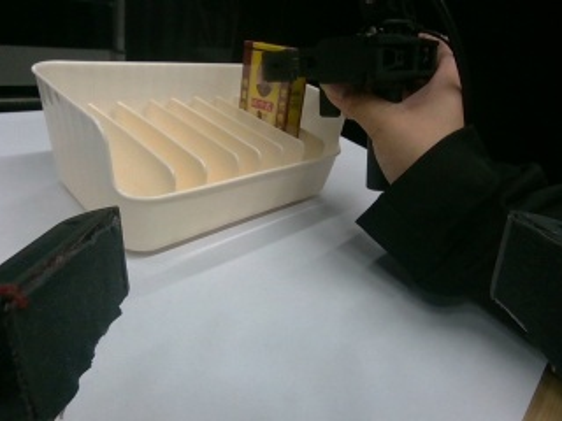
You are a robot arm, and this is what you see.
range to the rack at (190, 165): 10 in
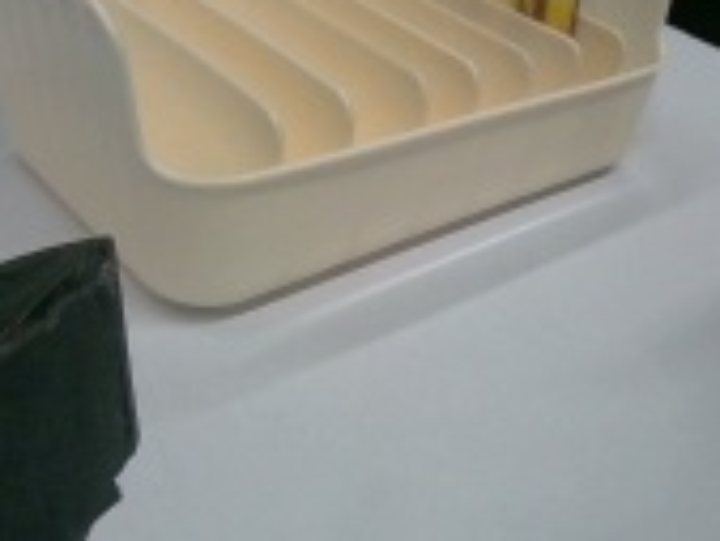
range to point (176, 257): 10 in
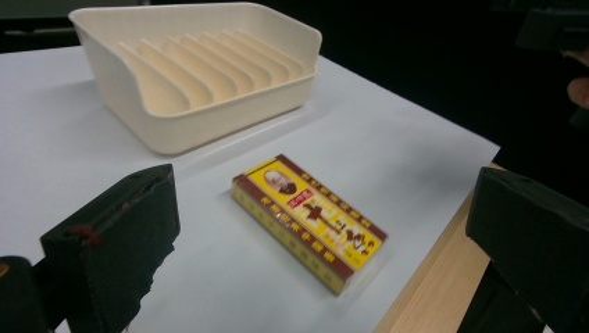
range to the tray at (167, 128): 10 in
